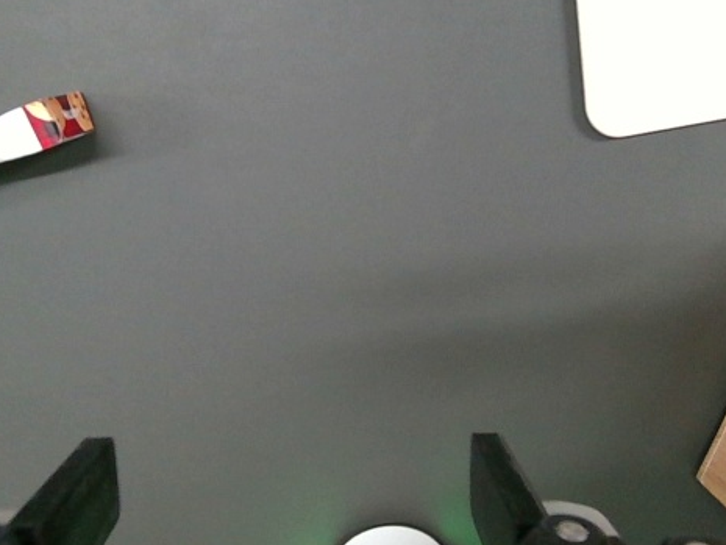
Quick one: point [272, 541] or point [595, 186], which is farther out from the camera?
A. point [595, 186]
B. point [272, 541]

B.

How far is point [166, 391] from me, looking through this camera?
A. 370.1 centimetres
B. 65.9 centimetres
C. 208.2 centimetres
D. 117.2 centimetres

B.

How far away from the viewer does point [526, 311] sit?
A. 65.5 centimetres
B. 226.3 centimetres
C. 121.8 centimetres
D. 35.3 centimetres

A.

